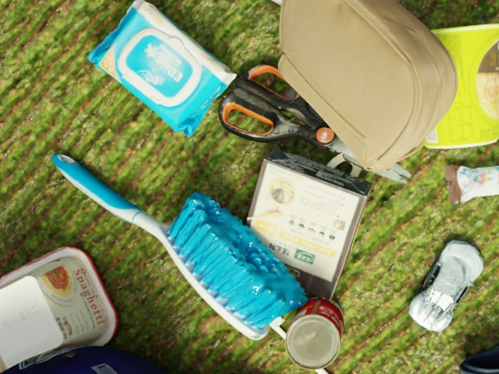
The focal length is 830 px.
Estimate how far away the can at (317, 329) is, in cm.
84.3
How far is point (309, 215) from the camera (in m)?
0.85
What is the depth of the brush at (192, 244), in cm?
86.4
